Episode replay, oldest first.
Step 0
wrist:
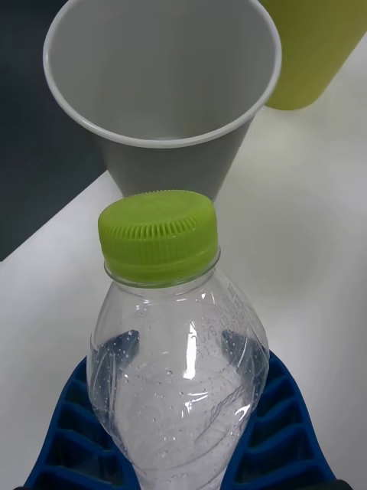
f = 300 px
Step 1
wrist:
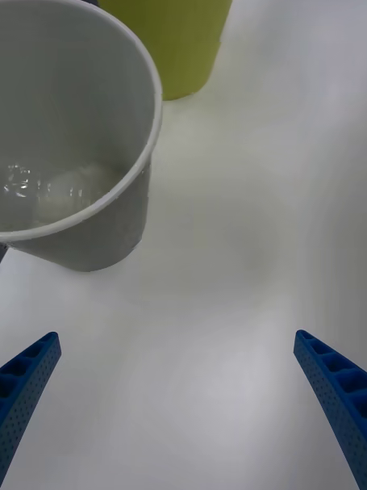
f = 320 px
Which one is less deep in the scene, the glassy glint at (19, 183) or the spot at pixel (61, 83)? the spot at pixel (61, 83)
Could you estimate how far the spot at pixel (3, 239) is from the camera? 0.197 meters
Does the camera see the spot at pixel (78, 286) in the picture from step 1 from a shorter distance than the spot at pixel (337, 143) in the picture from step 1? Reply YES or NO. YES
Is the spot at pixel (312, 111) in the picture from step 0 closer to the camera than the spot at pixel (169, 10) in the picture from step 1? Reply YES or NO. NO
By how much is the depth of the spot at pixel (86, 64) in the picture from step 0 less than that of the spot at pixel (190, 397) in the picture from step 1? 0.066 meters
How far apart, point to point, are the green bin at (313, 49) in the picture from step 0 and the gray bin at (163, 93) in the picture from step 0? 0.210 meters
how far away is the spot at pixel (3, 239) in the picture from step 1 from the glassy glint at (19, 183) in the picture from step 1 0.240 meters
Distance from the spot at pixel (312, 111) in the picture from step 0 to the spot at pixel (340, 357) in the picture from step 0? 0.406 meters
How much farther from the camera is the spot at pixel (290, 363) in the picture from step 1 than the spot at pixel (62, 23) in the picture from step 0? 0.135 meters
